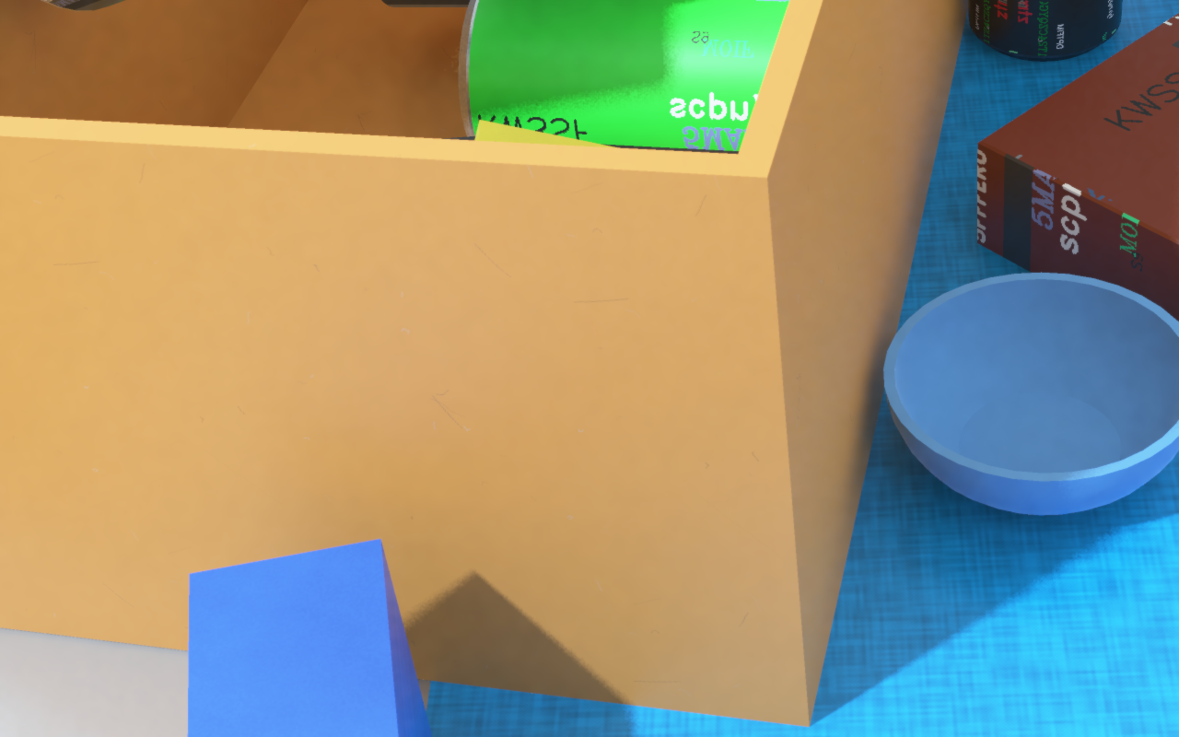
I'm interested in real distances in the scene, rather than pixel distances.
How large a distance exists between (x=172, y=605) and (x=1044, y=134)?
291mm

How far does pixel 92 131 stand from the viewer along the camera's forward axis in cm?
45.8

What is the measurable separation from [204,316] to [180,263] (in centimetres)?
1.5

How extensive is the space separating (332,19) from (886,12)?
0.30 meters

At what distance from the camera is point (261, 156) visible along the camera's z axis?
0.45m

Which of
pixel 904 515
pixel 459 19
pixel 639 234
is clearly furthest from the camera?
pixel 459 19

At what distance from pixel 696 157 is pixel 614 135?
249 millimetres

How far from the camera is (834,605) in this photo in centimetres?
55.4

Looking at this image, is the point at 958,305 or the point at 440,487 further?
the point at 958,305

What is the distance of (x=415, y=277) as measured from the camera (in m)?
0.46

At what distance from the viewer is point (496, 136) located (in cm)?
57.3

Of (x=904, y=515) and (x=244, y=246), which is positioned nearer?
(x=244, y=246)

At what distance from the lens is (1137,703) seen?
521 mm

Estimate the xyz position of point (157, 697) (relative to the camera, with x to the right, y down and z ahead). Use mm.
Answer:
(-115, 88, 561)

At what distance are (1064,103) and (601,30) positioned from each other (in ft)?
0.47

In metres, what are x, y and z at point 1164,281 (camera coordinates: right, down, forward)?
(0.164, -0.025, 0.603)

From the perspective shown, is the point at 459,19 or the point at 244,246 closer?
the point at 244,246

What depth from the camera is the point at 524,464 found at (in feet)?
1.61

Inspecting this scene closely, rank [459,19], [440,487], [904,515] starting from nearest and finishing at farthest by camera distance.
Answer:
[440,487], [904,515], [459,19]

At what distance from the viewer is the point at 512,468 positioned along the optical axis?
0.49 m

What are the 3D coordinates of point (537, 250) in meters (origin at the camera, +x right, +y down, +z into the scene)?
(-0.011, -0.025, 0.444)

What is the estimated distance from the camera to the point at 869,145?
54.9 centimetres

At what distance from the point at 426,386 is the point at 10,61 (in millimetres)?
212
